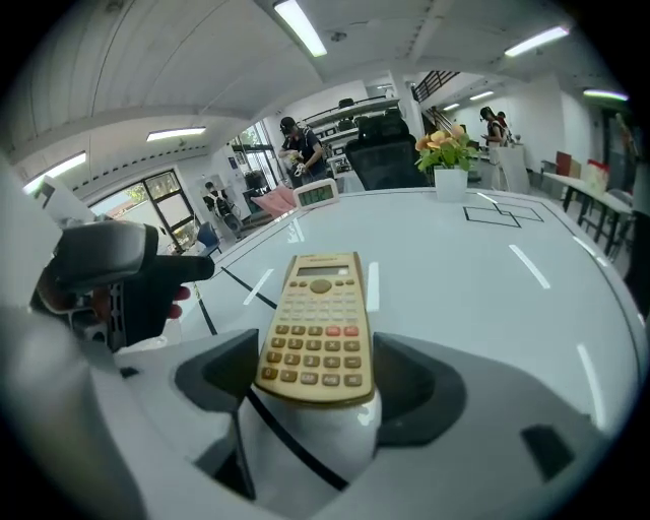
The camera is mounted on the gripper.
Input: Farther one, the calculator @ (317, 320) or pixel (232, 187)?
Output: Pixel (232, 187) is deeper.
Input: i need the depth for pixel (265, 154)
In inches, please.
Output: Somewhere near 159.4 in.
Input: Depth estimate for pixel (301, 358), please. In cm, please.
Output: Roughly 8.4 cm.
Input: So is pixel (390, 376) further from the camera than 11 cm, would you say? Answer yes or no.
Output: No.
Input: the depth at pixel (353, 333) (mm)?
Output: Its depth is about 93 mm.
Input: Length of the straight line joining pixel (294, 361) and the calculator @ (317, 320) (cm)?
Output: ~3.1 cm
